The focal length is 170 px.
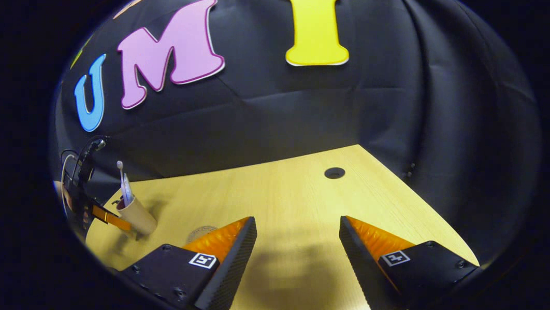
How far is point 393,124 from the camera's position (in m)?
0.42

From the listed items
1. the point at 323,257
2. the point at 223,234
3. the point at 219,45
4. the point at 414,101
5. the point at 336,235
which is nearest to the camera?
the point at 223,234

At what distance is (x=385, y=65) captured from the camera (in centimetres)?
32.6

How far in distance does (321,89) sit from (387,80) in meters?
0.21

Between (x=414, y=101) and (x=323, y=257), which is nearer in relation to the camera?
(x=323, y=257)

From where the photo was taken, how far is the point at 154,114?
1.291 ft

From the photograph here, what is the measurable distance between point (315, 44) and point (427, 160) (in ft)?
1.71

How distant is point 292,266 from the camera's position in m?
0.20

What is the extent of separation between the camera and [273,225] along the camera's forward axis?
0.29 meters

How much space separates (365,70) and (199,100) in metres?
0.46

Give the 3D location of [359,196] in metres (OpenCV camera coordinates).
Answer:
(0.170, 0.099, 0.302)

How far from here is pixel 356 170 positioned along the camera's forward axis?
1.250 feet

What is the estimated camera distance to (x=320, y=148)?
50.5 cm

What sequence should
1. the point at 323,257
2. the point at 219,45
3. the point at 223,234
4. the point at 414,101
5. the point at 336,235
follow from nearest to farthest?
the point at 223,234, the point at 323,257, the point at 336,235, the point at 219,45, the point at 414,101

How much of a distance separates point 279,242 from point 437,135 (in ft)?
1.75

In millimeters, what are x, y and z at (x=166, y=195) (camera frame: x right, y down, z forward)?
(-365, 153, 455)

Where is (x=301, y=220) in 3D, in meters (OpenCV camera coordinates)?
(0.045, 0.137, 0.283)

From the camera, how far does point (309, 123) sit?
45.2 cm

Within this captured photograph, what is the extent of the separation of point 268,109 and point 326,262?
15.98 inches

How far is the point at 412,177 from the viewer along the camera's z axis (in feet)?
1.43

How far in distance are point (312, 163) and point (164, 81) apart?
49.8 centimetres

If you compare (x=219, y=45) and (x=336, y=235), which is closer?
(x=336, y=235)

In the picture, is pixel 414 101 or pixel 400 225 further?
pixel 414 101
